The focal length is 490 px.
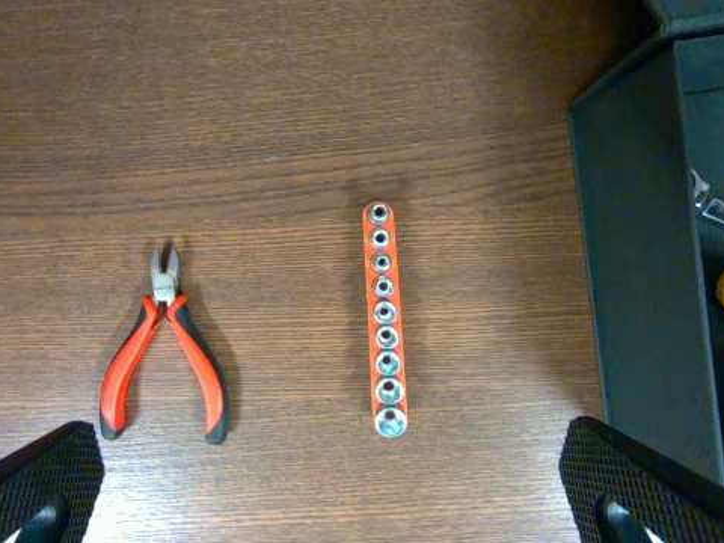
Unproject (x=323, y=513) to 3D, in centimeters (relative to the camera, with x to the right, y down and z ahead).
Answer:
(-2.2, 13.5, 27.0)

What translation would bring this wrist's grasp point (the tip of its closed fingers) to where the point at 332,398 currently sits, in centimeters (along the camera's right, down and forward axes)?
(-1.0, 3.6, 17.4)

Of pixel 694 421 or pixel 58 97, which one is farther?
pixel 58 97

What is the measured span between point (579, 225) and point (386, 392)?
0.136m

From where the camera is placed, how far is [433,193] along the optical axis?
0.873 ft

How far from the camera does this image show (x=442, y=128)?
266mm

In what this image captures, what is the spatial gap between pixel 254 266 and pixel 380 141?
0.097 m

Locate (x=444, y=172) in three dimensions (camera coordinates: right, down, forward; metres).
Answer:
(0.044, -0.053, 0.266)

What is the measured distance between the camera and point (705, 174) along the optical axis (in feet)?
0.868

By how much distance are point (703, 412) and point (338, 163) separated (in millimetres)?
197

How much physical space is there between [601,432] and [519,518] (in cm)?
21.7

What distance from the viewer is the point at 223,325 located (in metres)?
0.268

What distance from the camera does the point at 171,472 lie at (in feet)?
0.884

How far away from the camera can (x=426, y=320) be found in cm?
26.8

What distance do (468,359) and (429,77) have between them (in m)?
0.153

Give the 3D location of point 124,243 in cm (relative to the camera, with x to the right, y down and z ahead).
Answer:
(-13.3, -1.6, 26.7)

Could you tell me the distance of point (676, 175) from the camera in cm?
19.4

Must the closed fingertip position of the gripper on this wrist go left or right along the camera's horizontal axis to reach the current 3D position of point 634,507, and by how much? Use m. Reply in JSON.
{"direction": "right", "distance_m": 0.048}

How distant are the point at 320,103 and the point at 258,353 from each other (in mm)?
141

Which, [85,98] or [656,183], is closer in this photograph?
[656,183]

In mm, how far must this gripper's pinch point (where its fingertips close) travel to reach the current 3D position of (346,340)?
173

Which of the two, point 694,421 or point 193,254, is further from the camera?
point 193,254

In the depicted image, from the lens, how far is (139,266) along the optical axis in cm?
26.7

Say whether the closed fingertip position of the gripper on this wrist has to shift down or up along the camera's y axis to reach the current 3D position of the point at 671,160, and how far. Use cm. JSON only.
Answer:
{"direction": "up", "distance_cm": 7.7}

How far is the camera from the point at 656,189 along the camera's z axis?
0.677 ft
